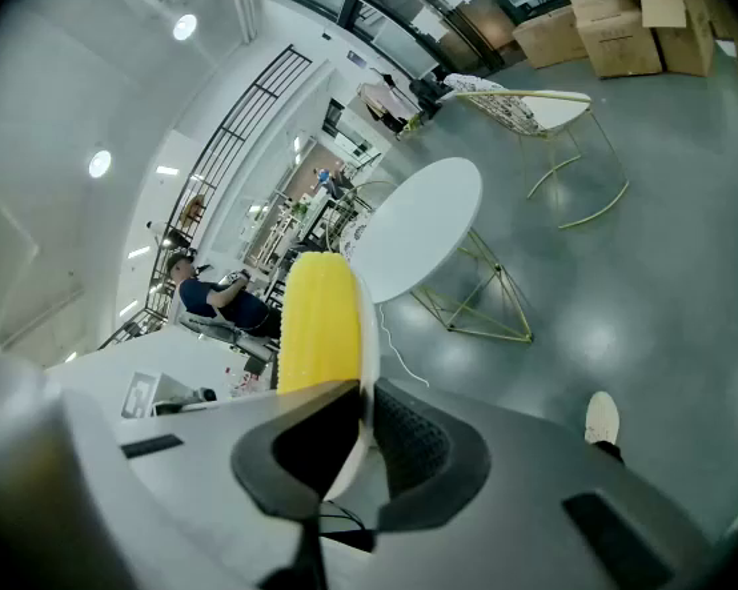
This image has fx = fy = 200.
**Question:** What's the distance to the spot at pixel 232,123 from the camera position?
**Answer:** The camera is 3046 millimeters from the spot at pixel 232,123.

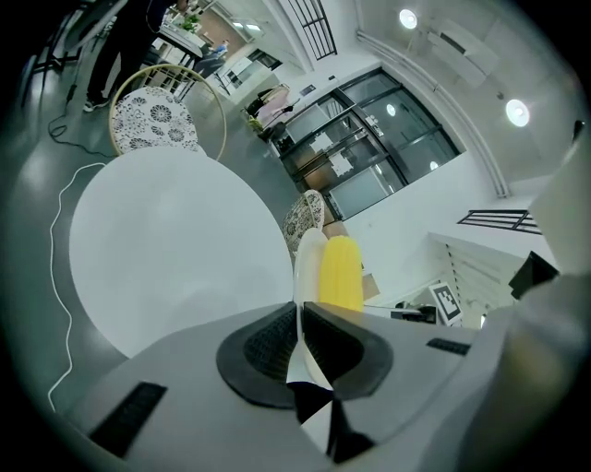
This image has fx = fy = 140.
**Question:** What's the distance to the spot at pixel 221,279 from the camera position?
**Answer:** The camera is 228 millimeters from the spot at pixel 221,279.

